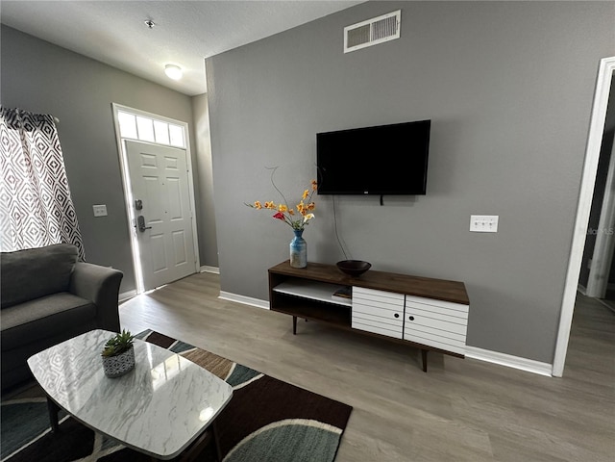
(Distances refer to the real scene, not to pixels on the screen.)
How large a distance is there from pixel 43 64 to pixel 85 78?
0.33 m

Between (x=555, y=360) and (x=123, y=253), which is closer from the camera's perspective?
(x=555, y=360)

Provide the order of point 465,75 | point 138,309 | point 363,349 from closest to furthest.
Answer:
point 465,75
point 363,349
point 138,309

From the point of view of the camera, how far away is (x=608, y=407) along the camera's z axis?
4.95ft

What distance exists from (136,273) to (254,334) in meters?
2.10

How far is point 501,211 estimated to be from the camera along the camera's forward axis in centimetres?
178

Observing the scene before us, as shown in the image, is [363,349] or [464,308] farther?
[363,349]

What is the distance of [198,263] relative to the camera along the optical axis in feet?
13.9

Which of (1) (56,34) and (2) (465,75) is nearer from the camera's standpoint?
(2) (465,75)

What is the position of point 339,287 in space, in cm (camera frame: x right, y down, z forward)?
(30, 52, 230)

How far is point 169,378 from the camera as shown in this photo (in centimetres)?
122

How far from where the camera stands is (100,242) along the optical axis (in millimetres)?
2961

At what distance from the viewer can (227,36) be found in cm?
240

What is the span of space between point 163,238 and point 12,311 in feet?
6.26

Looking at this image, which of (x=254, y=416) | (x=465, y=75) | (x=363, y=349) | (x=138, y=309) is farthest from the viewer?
(x=138, y=309)

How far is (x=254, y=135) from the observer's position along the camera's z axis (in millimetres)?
2639

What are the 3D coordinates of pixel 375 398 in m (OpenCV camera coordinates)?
(0.44, 1.10, 1.61)

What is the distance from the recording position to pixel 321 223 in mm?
2432

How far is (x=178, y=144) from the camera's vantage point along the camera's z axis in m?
3.84

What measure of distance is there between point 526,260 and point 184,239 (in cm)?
417

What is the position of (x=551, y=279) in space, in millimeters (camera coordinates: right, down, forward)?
(1699, 338, 1721)

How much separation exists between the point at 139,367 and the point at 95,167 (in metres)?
2.68

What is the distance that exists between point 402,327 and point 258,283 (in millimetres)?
1670
